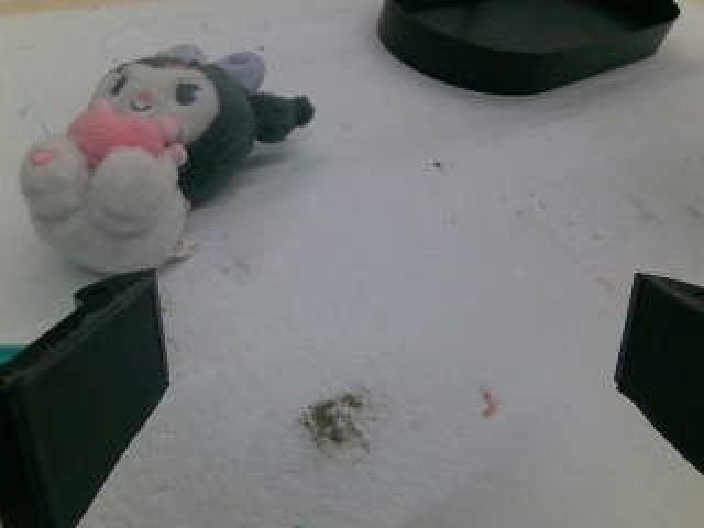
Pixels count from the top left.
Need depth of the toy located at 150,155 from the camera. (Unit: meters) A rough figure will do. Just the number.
0.16

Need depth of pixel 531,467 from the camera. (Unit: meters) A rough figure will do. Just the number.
0.16

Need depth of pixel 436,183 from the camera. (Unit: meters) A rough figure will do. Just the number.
0.25

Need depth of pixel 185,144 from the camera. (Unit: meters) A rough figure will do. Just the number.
0.18

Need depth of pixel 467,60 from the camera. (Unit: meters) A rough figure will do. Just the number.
0.31

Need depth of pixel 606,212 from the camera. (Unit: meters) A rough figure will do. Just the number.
0.26

